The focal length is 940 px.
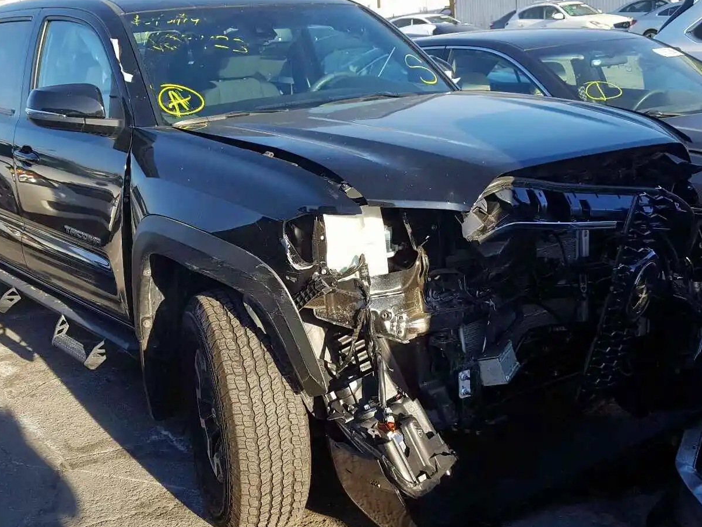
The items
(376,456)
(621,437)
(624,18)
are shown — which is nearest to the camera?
(376,456)

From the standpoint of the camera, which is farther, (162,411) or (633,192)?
(162,411)

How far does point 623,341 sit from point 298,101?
66.8 inches

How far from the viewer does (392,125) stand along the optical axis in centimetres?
336

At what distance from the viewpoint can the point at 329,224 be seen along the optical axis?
2802 millimetres

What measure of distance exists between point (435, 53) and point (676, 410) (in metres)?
4.02

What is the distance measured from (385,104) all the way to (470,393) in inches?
56.6

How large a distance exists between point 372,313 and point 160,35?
183cm

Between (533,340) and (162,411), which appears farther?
(162,411)

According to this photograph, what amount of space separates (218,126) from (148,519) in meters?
1.53

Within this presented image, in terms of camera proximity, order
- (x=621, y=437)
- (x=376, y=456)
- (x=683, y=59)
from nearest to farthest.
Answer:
(x=376, y=456) → (x=621, y=437) → (x=683, y=59)

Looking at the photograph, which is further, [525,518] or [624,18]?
[624,18]

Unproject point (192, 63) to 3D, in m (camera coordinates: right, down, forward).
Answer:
(-0.68, -0.85, 3.95)

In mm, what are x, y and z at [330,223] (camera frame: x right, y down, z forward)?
(-62, -119, 2804)

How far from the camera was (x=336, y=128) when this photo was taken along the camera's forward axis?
333 centimetres

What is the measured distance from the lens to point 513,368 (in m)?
2.97

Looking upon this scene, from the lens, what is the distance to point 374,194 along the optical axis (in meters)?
2.78

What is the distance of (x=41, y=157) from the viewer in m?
4.19

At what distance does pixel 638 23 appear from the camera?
18101mm

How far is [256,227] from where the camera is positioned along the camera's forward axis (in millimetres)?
2935

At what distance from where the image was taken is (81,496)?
3.77m

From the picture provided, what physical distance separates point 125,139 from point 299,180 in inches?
42.4

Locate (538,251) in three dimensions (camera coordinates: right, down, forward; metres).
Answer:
(0.62, -0.04, 3.11)
